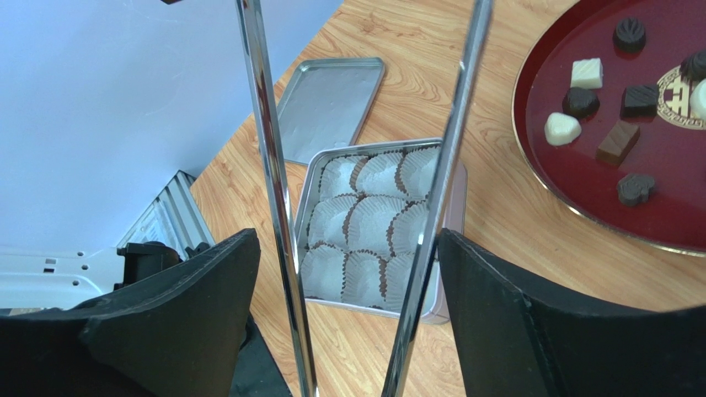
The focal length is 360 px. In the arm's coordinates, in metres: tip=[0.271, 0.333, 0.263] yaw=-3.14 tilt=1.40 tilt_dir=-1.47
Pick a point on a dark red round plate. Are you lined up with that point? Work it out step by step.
Dark red round plate: at (665, 221)
Where the gripper would land if lowered vertically: (477, 319)
Gap right in the picture ≈ 0.161 m
Gap up in the picture ≈ 0.062 m
Picture right, in the arm's axes = (cos(yaw), sin(yaw)) = (cos(-3.14), sin(-3.14)) = (-1.000, -0.002)
Picture up, in the arm's axes = (-sin(yaw), cos(yaw)) = (0.002, -1.000)
Move = gap right · picture right + gap up · picture up = 0.161 · (-1.000, -0.002) + 0.062 · (0.002, -1.000) = (-0.161, -0.062) m
Target = tip + move = (0.271, 0.333) + (-0.161, -0.062) = (0.110, 0.271) m
Length of the move = √((-0.161)² + (-0.062)²) = 0.173 m
Lined up (within 0.02 m)? 0.173 ≥ 0.02, so no
